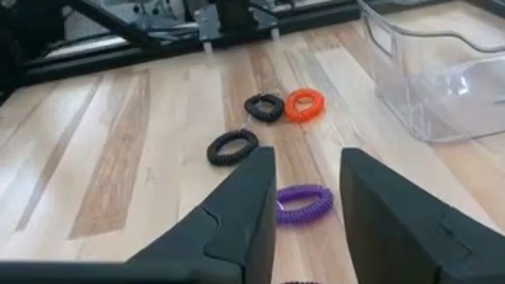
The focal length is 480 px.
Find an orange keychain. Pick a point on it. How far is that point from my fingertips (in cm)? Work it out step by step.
Where the fingertips would meet: at (312, 166), depth ≈ 10.9 cm
Orange keychain: at (299, 115), depth ≈ 48.2 cm
Ahead = object depth - fingertip depth = 48.2 - 10.9 = 37.3 cm
Right of the fingertips ≈ 2.2 cm
Down from the fingertips ≈ 1.2 cm
Straight-line distance = √(ahead² + right² + down²) = √(37.3² + 2.2² + 1.2²) = 37.4 cm
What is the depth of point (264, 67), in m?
0.638
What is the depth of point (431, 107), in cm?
45.4
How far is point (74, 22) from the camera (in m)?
0.826
